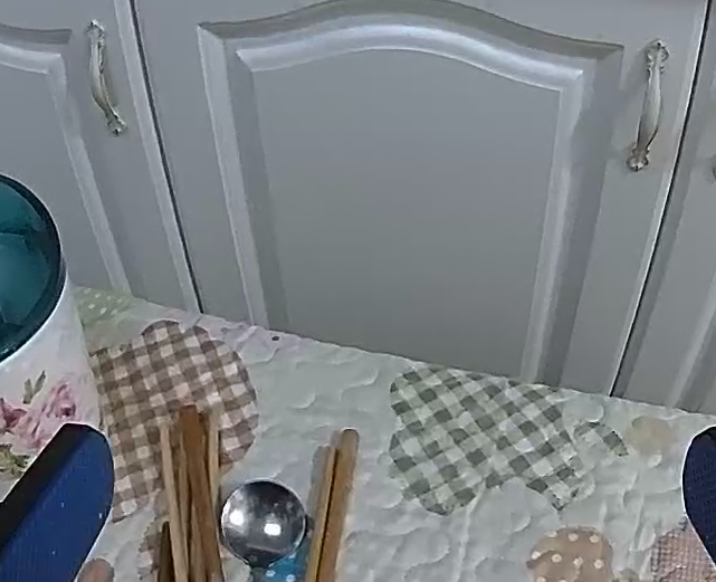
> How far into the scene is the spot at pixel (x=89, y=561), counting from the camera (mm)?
about 310 mm
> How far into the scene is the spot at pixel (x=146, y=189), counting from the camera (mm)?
about 633 mm
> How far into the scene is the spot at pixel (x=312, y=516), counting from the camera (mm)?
about 331 mm
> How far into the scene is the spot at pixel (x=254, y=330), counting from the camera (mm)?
about 430 mm
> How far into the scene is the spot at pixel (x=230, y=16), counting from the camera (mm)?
about 494 mm
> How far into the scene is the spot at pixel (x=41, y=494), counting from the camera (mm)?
about 92 mm
